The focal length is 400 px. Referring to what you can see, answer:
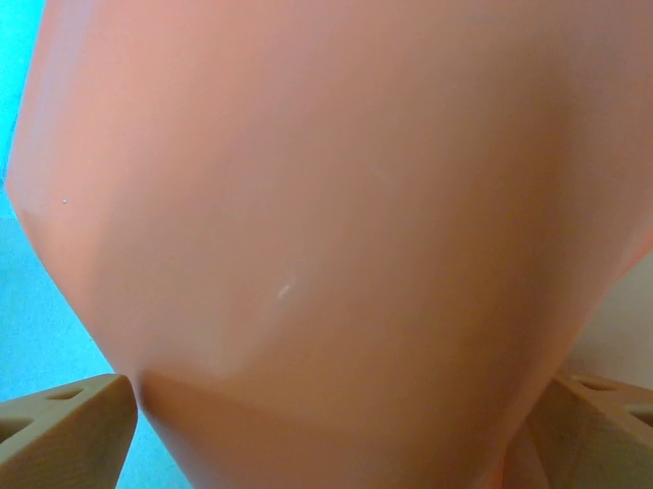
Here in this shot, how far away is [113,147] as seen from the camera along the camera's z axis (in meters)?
0.120

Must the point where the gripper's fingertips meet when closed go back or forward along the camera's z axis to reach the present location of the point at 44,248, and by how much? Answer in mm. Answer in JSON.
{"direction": "forward", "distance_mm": 47}

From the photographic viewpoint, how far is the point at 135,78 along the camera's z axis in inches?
4.59

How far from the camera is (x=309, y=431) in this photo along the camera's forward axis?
86 millimetres

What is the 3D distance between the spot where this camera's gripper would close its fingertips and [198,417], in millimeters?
33

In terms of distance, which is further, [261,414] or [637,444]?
[261,414]

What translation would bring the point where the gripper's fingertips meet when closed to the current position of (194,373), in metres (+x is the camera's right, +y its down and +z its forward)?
(-0.032, -0.002, 0.003)

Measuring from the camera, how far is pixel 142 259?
110 millimetres

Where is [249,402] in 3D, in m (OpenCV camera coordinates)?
(-0.017, 0.037, 0.090)

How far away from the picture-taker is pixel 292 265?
8.7 centimetres

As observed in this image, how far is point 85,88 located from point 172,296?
80 mm

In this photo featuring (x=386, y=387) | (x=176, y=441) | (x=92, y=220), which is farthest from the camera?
(x=92, y=220)

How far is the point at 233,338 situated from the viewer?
0.092 meters

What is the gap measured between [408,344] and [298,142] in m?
0.050

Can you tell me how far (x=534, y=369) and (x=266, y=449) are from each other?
62mm

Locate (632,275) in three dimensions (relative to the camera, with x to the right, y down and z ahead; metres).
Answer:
(0.078, 0.008, 0.099)

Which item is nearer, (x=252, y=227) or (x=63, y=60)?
(x=252, y=227)

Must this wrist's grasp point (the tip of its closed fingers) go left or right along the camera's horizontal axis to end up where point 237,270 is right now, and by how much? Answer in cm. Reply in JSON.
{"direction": "left", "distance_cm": 2.1}

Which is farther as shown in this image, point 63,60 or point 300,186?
point 63,60

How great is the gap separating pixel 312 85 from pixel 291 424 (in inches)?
2.97

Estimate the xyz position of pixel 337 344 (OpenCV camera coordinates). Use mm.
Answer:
(3, 21, 83)

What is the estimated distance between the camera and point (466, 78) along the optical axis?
0.255 feet

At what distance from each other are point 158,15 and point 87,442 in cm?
10.8

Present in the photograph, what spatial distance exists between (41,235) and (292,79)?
113 mm

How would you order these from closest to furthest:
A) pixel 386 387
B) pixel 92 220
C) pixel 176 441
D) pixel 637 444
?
pixel 637 444
pixel 386 387
pixel 176 441
pixel 92 220

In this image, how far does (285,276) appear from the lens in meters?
0.087

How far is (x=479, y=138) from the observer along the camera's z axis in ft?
0.255
